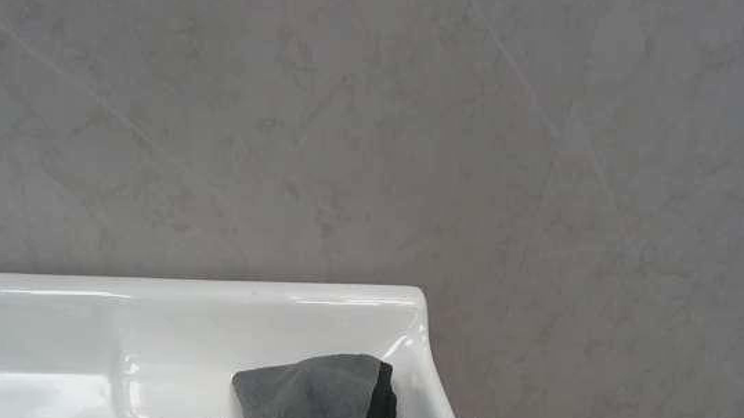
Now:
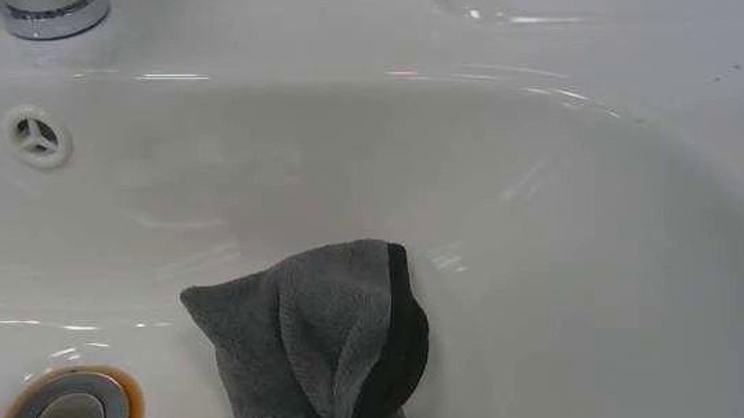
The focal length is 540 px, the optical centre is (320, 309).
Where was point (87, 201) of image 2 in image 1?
out of view
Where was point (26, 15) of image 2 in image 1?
out of view
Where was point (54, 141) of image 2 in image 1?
out of view
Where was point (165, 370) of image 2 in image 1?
out of view
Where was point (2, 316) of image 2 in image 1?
out of view
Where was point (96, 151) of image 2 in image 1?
out of view
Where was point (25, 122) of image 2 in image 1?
out of view
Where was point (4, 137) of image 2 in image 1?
out of view
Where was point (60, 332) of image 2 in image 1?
out of view
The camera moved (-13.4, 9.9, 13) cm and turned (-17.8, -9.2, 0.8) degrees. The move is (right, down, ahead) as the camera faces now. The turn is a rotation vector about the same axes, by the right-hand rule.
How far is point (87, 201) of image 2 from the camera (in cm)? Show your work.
Match in image 1: out of view, so can't triangulate
Depth ≈ 25.0 cm
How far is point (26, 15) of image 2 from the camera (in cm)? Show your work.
Match in image 1: out of view, so can't triangulate
Depth ≈ 23.6 cm
